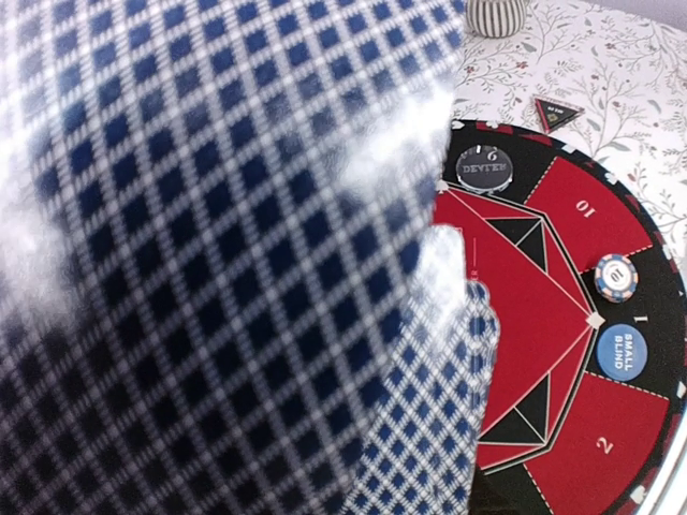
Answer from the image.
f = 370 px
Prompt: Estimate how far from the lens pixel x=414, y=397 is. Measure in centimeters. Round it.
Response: 5 centimeters

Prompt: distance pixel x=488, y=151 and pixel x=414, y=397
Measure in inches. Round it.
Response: 15 inches

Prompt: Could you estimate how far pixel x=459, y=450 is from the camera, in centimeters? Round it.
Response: 5 centimeters

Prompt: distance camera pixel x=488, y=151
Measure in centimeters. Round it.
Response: 36 centimeters

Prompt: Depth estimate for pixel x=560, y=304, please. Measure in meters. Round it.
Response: 0.27 meters

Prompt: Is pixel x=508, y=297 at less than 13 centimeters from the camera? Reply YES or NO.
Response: NO

